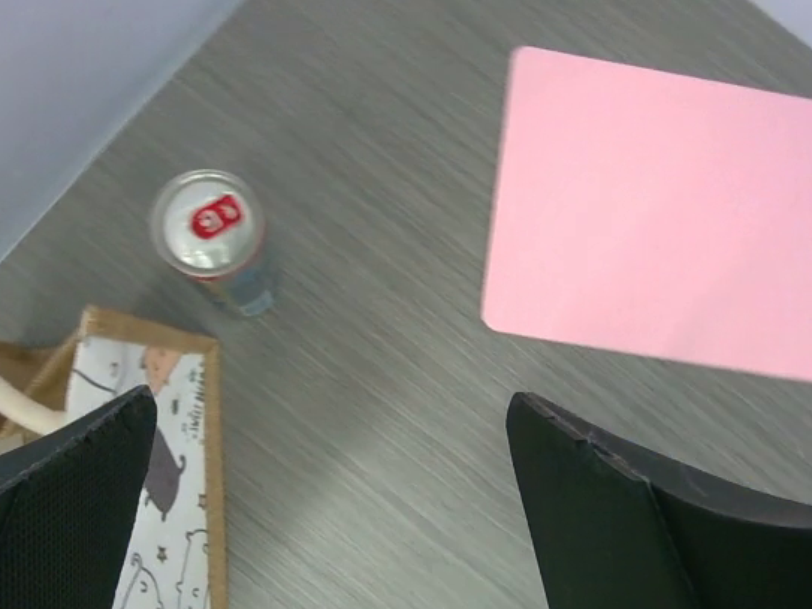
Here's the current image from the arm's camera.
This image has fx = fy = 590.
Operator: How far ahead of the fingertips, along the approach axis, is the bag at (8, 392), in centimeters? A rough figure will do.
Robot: About 5 cm.
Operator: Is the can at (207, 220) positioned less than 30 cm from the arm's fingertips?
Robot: Yep.
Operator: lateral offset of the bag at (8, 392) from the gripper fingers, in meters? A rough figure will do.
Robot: Left by 0.13 m.
